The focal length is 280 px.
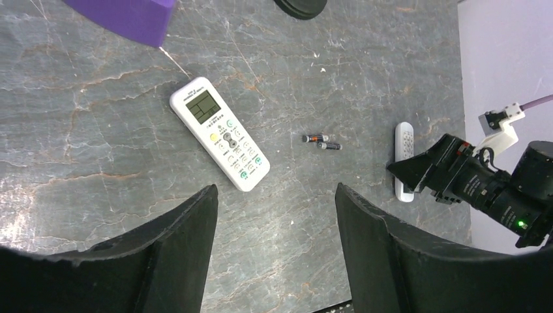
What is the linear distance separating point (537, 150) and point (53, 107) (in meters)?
0.504

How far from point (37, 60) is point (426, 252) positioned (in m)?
0.311

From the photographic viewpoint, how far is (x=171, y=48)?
301 mm

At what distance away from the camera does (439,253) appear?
0.065 meters

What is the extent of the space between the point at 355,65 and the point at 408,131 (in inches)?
6.26

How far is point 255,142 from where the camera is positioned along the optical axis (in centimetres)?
35.2

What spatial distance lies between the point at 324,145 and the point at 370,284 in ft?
1.047

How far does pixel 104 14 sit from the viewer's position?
250 millimetres

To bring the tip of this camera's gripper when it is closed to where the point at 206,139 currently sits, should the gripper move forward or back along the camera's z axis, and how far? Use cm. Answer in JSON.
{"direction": "forward", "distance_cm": 14.4}

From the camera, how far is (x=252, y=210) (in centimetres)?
34.2

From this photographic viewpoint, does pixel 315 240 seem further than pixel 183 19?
Yes

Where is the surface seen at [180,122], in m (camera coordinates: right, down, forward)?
(-0.108, -0.036, 0.300)

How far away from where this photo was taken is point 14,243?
0.219 meters

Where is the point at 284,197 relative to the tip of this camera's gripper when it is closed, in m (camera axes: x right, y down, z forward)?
(0.007, 0.034, 0.222)

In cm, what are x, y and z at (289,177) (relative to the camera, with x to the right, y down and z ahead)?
(1.2, 2.8, 37.8)

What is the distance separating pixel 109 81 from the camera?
0.264 metres

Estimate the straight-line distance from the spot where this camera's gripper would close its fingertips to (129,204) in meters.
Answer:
0.186

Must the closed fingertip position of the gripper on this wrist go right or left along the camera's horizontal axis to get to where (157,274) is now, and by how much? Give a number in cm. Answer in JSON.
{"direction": "left", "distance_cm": 3.1}

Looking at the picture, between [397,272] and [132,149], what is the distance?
0.266 metres

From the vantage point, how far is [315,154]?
1.337 ft

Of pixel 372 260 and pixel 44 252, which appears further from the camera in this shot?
pixel 44 252

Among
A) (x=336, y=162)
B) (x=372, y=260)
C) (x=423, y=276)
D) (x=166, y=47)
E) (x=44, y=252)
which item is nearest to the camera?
(x=423, y=276)

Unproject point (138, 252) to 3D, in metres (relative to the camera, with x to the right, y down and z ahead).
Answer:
(-0.035, 0.023, 0.068)

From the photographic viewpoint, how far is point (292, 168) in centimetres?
38.2

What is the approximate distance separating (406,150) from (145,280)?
0.518m

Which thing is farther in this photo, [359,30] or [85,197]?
[359,30]

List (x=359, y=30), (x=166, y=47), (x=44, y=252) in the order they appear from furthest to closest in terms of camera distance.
(x=359, y=30)
(x=166, y=47)
(x=44, y=252)
